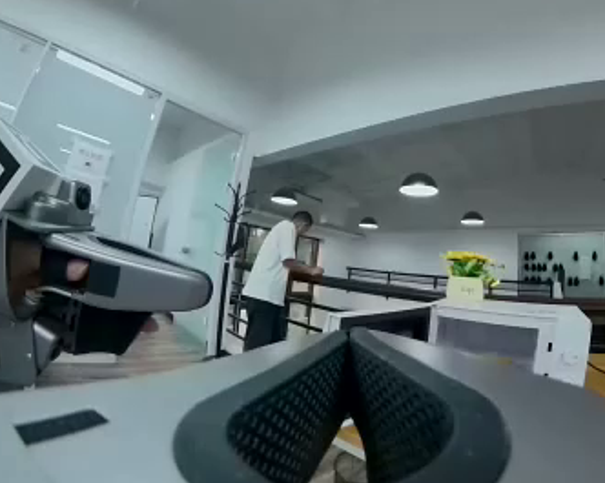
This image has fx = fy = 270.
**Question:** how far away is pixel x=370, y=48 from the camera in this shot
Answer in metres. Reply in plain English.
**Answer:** 1.99 m.

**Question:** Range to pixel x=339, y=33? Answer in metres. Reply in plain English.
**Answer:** Pixel x=339, y=33 sits about 2.23 m away.

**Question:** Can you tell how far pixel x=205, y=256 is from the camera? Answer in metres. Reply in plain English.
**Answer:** Its depth is about 3.03 m.

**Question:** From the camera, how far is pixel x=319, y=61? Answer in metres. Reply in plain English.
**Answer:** It's 2.47 m away.

